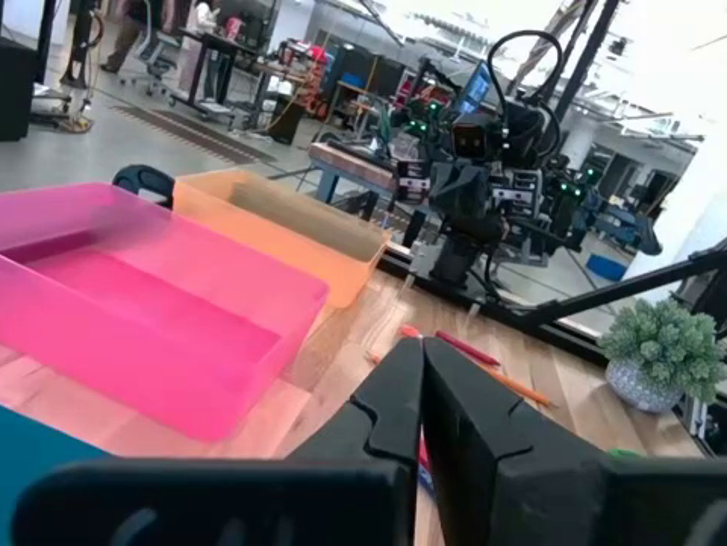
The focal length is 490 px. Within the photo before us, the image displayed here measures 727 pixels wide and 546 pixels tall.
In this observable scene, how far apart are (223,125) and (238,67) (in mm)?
531

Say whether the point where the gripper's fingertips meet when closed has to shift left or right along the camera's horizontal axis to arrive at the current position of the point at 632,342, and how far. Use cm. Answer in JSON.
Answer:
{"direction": "right", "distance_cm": 32.3}

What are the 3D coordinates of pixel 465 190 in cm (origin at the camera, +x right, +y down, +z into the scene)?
(13.4, -10.8, 63.8)

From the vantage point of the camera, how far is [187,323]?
0.440m

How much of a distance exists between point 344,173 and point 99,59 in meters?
3.500

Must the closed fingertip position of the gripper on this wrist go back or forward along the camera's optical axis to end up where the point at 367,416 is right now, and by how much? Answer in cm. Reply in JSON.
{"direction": "back", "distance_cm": 4.0}

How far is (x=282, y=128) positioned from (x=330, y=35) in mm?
891

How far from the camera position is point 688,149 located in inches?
150.49

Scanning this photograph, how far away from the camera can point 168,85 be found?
15.275ft

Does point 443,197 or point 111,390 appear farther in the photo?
point 443,197

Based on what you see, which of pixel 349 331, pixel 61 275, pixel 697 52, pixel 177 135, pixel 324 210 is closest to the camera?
pixel 61 275

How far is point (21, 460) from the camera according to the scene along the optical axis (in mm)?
214

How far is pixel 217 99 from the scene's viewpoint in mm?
4592

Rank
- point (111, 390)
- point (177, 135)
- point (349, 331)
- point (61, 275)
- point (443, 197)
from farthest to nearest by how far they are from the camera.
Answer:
point (177, 135), point (443, 197), point (349, 331), point (61, 275), point (111, 390)

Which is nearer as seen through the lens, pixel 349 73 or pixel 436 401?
pixel 436 401

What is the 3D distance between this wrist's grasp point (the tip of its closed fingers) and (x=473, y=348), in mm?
538

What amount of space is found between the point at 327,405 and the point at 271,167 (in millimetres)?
3809

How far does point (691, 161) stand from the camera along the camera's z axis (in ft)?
12.184

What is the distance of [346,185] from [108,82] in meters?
3.879

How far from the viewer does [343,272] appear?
1.930ft

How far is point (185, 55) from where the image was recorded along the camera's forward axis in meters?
4.523

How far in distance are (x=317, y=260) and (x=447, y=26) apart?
3974 mm

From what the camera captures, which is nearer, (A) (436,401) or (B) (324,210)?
(A) (436,401)

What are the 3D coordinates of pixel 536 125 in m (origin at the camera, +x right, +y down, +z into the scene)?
(0.209, -0.178, 0.582)

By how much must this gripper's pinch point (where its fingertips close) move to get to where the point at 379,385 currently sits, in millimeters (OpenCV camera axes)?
(-12, -2, -29)

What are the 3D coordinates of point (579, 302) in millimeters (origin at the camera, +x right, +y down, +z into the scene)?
(325, 44, 723)

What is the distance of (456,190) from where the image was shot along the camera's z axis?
63.7cm
